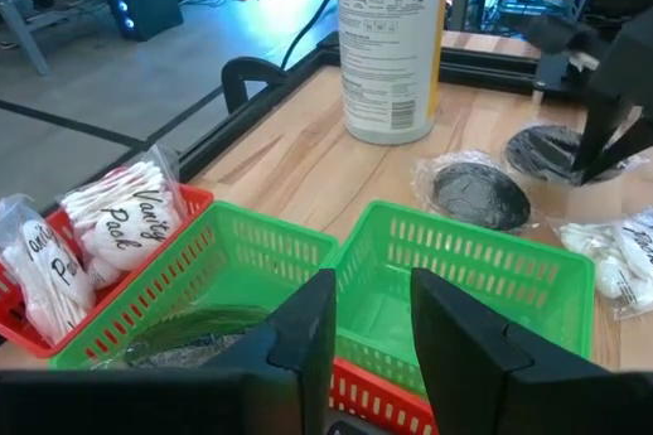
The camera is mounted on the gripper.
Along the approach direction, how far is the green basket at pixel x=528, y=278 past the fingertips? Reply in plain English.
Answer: The forward offset of the green basket at pixel x=528, y=278 from the gripper's fingertips along the approach axis is 15.1 centimetres.
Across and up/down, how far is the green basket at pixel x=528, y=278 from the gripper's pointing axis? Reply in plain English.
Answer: The in-plane displacement from the gripper axis to the green basket at pixel x=528, y=278 amounts to 11.8 centimetres right and 8.2 centimetres down.
